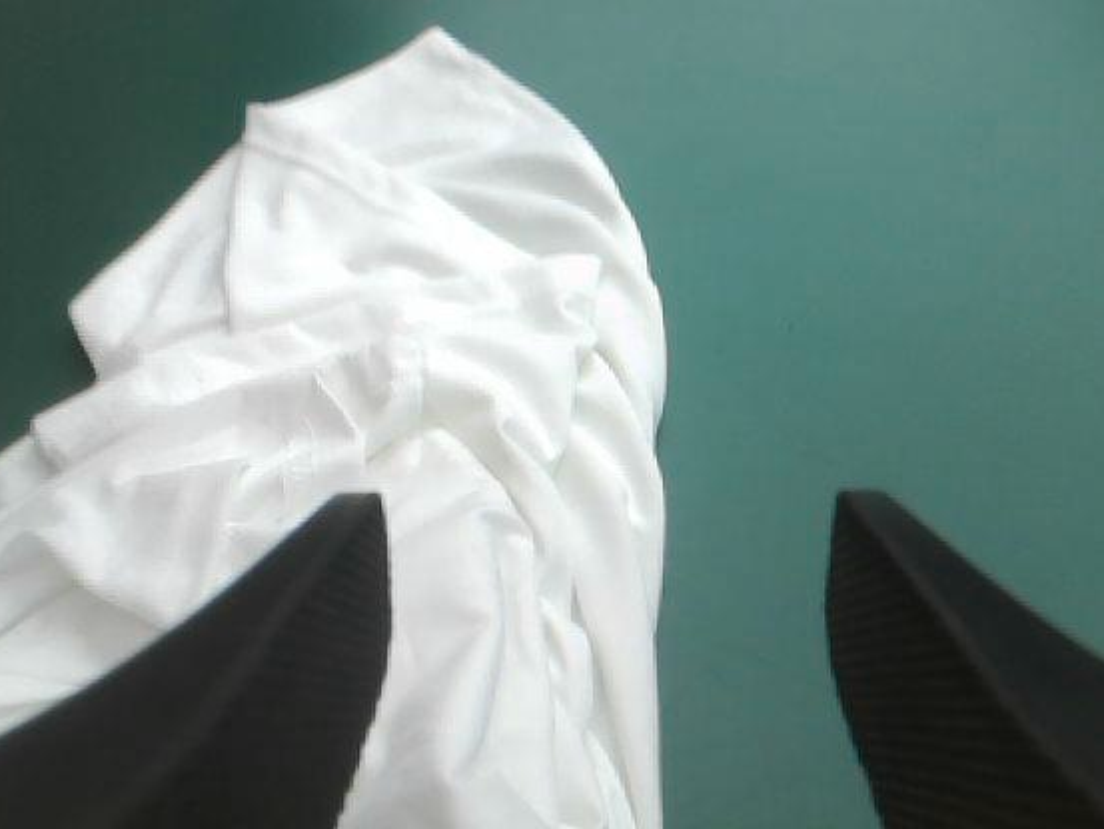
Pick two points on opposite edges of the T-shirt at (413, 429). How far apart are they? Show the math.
Physical size ≈ 21.9 cm
Edges: (33, 426), (656, 431)
Apparent size = √((656 - 33)² + (431 - 426)²) = 623 px
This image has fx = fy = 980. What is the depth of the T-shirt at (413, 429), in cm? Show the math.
Distance = focal length × physical size / apparent size = 980 × 21.9 / 623 = 34.4 cm
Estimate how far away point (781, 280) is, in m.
0.41
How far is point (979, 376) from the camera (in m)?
0.37
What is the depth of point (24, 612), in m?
0.31
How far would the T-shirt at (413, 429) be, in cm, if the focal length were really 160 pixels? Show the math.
Distance = focal length × physical size / apparent size = 160 × 21.9 / 623 = 5.6 cm
